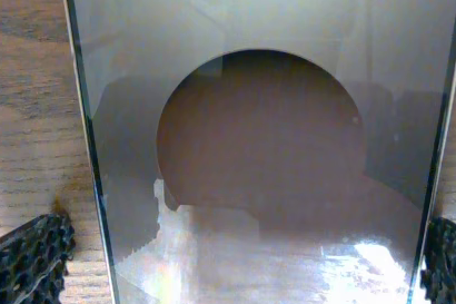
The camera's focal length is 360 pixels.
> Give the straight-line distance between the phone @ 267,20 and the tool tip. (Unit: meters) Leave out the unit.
0.057
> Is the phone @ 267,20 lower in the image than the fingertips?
no
